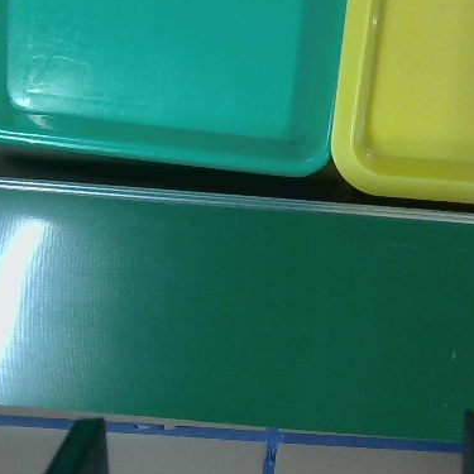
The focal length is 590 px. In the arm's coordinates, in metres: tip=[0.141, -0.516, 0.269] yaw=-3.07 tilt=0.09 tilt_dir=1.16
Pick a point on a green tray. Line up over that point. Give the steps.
Green tray: pixel (175, 38)
Spot straight below the gripper: (271, 248)
Offset right in the image ≈ -0.062 m
Offset up in the image ≈ 0.132 m
Image right, in the arm's axes = (cos(yaw), sin(yaw)) = (cos(-3.07), sin(-3.07)) = (-0.997, -0.072)
Image up, in the arm's axes = (-sin(yaw), cos(yaw)) = (0.072, -0.997)
Move = offset right × image right + offset up × image up = -0.062 × (-0.997, -0.072) + 0.132 × (0.072, -0.997) = (0.071, -0.127) m
Goal = tip + move = (0.141, -0.516) + (0.071, -0.127) = (0.212, -0.643) m
Distance to move = √(0.071² + (-0.127)²) = 0.145 m
Lined up before the move (within 0.02 m)? 0.145 ≥ 0.02, so no
